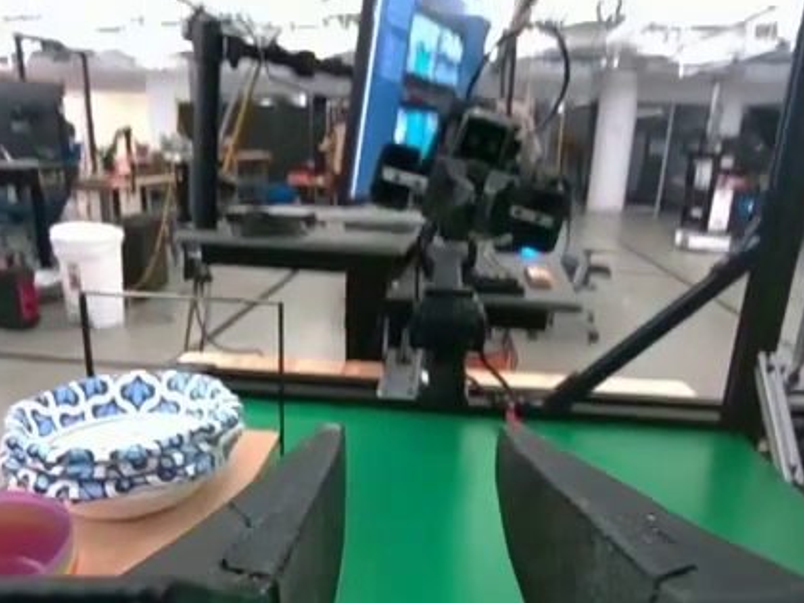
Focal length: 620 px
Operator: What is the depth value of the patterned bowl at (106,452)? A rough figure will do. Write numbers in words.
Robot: forty-two centimetres
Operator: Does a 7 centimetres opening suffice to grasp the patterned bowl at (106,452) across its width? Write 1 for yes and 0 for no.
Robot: 0
